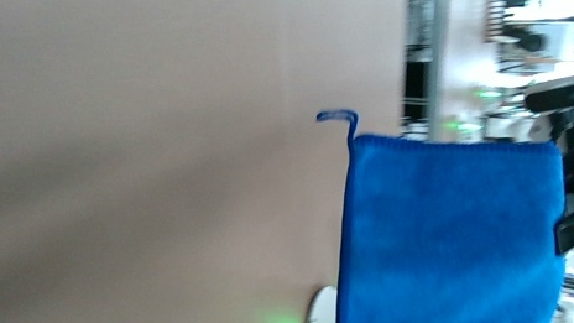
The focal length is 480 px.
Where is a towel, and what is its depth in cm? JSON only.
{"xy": [452, 267], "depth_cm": 31.5}
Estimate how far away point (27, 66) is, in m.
0.421
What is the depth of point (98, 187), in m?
0.506
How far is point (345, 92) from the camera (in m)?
1.102
